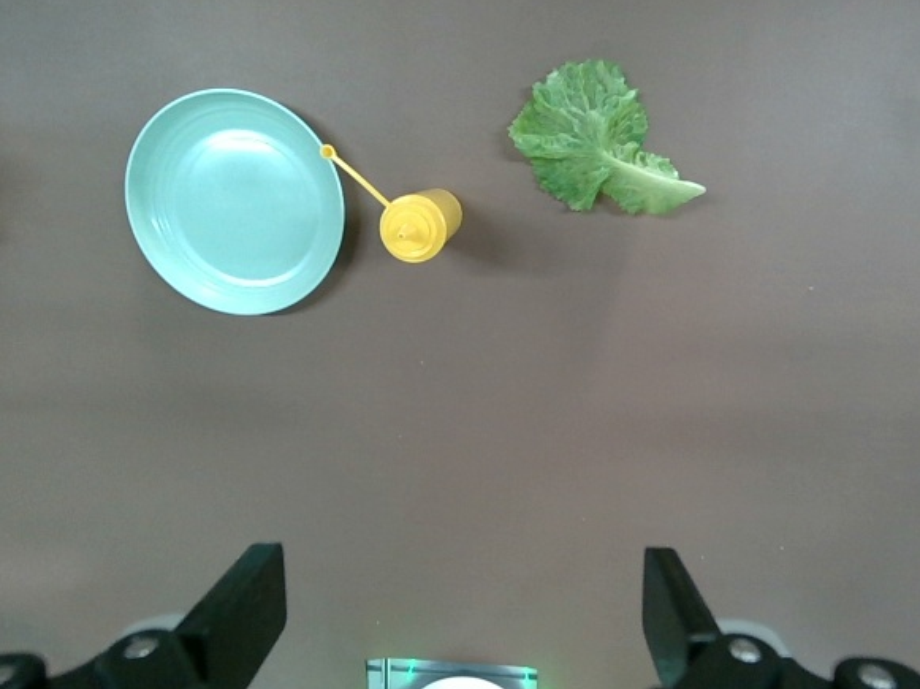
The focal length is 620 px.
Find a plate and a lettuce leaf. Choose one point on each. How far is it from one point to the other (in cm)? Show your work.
Plate: pixel (233, 194), depth ≈ 56.3 cm
Lettuce leaf: pixel (578, 130), depth ≈ 53.1 cm
Gap across the image ≈ 31.8 cm
Depth gap = 56.3 - 53.1 = 3.2 cm
Total distance = sqrt(gap across the image^2 + depth gap^2) = sqrt(31.8^2 + 3.2^2) = 32.0 cm
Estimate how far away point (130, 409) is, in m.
0.63
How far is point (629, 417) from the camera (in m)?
0.61
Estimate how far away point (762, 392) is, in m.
0.61
